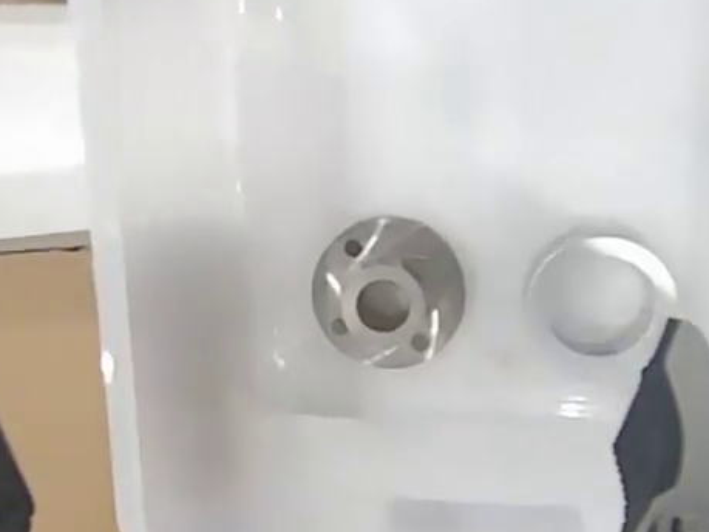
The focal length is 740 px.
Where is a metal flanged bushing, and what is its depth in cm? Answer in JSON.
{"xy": [385, 279], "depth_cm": 25.5}
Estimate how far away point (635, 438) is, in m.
0.107
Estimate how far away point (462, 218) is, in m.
0.262
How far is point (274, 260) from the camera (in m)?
0.280
